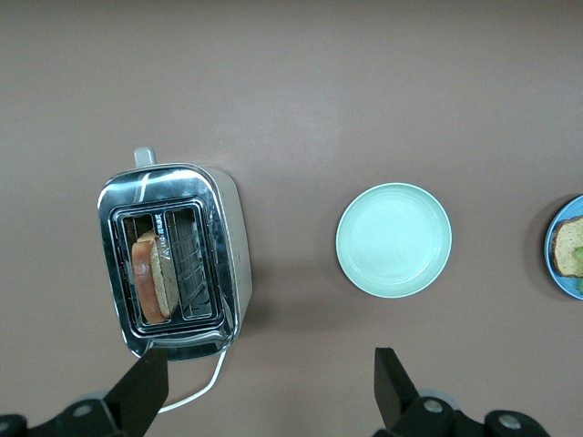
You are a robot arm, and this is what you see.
[request] Suppose I mirror this picture across its vertical axis. Would the toaster then appear on the right or left?
[reply] Right.
[request] If something struck the blue plate @ (569, 209) on its left as seen in the photo, would the blue plate @ (569, 209) move toward the middle or the edge of the frame?
[reply] The edge.
